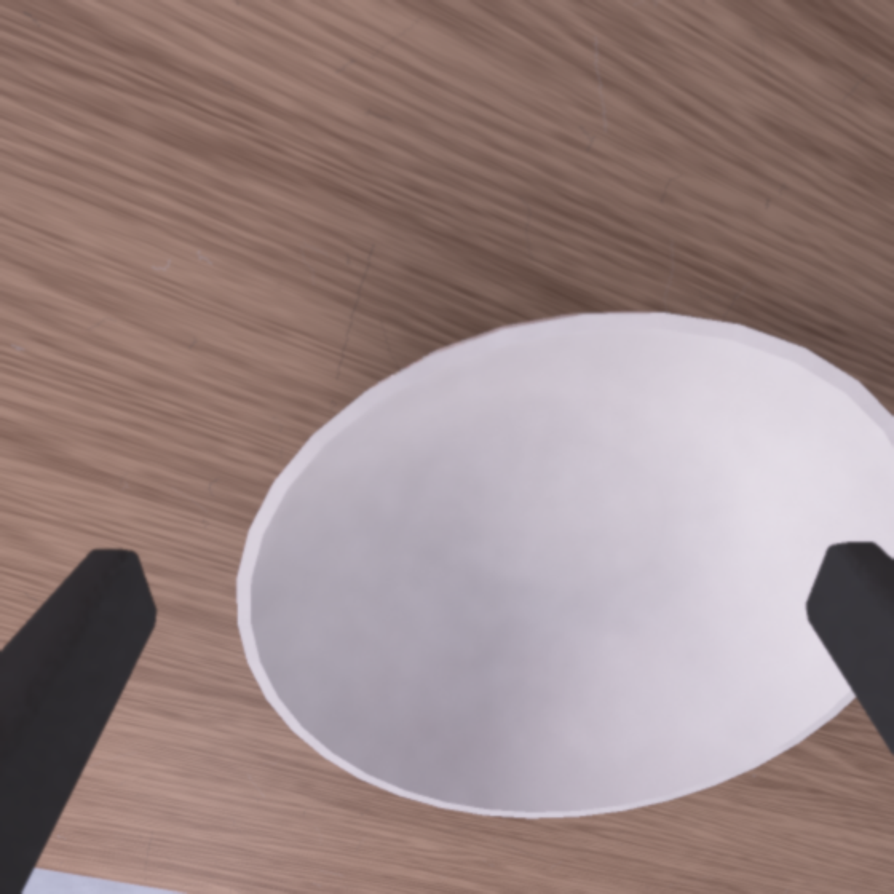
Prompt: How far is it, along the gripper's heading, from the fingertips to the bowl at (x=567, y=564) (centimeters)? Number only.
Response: 7.0

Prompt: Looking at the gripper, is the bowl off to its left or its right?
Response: right

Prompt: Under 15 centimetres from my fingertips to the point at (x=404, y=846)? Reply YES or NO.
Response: NO

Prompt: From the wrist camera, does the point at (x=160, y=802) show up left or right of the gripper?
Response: left

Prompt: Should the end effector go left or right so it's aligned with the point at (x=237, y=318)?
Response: left

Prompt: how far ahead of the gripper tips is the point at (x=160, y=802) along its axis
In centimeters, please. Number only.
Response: 7.0

